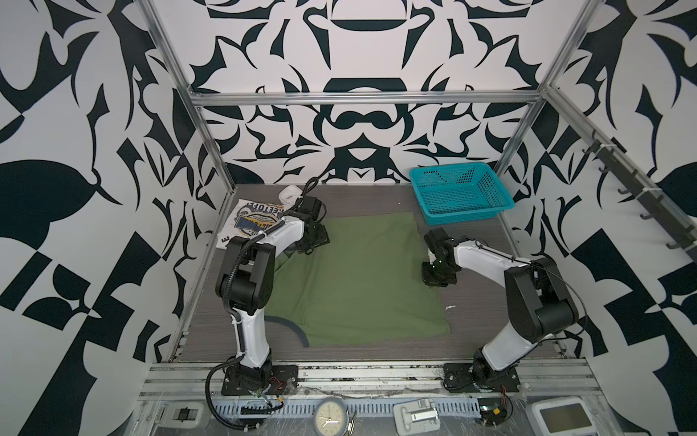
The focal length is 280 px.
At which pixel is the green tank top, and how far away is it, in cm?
(371, 281), 94.5 cm
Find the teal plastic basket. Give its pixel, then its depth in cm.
(468, 191), 121.7 cm
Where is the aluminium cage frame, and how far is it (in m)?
(200, 100), 0.953 m
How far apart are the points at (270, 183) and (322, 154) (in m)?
0.307
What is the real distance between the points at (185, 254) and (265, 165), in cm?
47.6
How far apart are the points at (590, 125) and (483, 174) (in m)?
0.439
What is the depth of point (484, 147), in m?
1.139
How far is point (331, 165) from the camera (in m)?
1.205
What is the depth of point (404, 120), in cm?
105.0
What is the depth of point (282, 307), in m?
0.875
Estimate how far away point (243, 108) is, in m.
1.001
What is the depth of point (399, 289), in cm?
92.4
